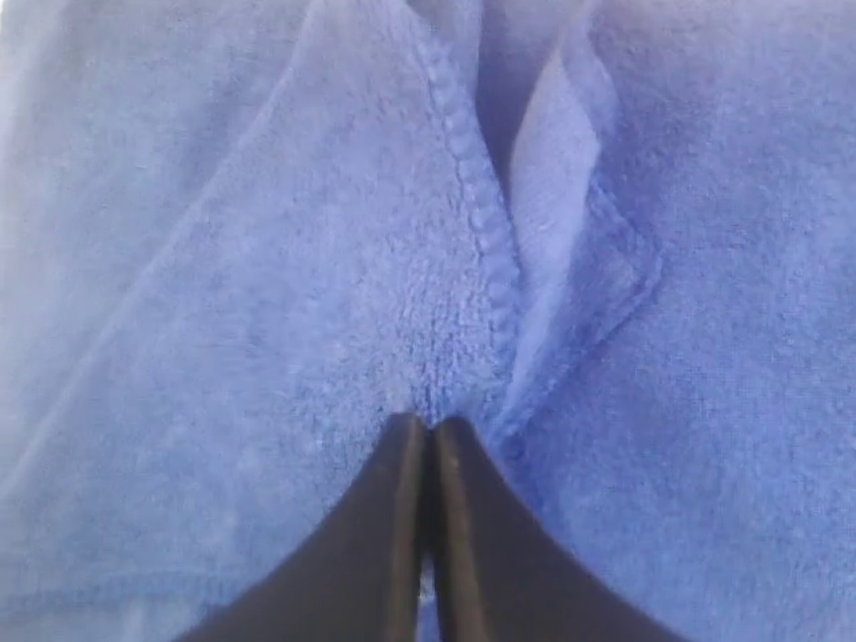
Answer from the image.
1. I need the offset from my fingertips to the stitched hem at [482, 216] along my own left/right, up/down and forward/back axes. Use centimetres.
right: 1.3 cm / up: 3.8 cm / forward: 3.5 cm
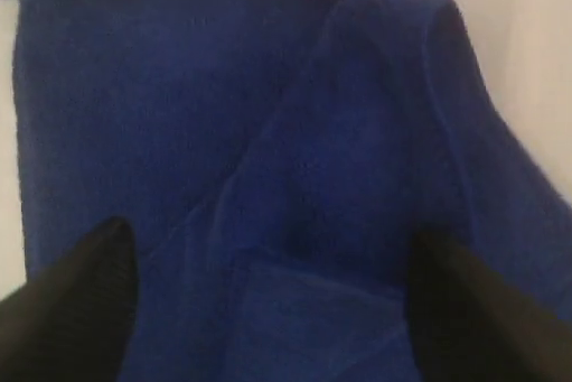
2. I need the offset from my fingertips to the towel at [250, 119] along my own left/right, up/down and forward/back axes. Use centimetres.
left: 0.6 cm / up: 0.1 cm / forward: 8.5 cm
